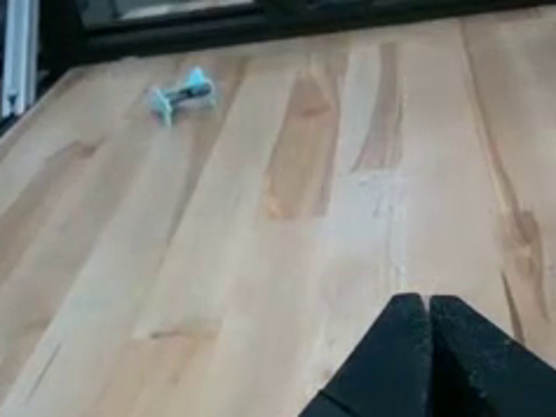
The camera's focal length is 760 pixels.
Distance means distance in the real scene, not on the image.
| distance point 125,214 to point 97,244 | 3.2 centimeters |
| point 97,244 z-depth | 45.0 centimeters |
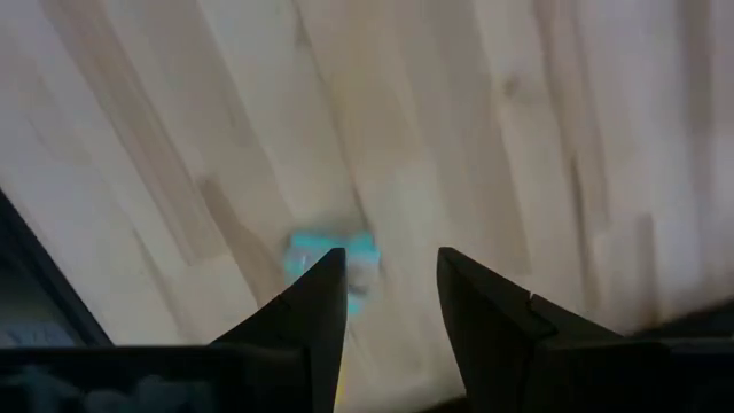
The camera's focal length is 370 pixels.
| distance point 114,37 to point 512,18 | 20.7 centimeters |
| point 434,360 z-depth | 27.0 centimeters |
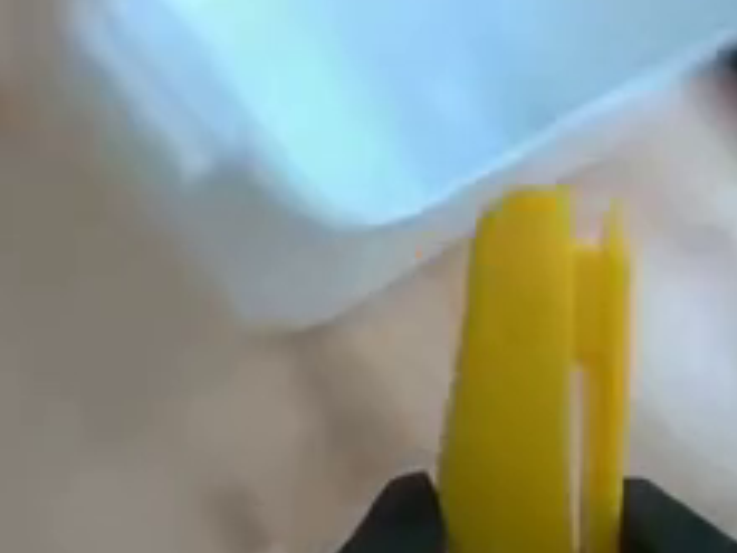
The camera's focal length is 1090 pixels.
| distance point 571,249 to point 25,206 | 24.7 centimeters |
| point 75,85 z-depth | 34.4 centimeters |
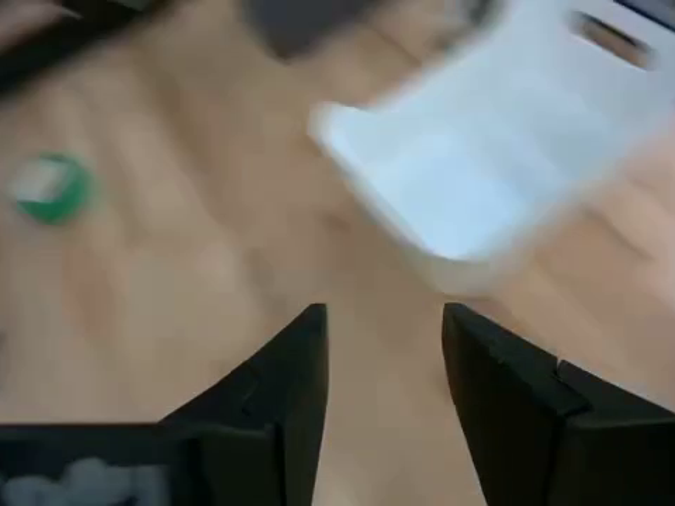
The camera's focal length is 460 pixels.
| distance point 374,93 to point 135,201 | 23.0 centimeters |
| point 90,352 z-depth | 34.9 centimeters |
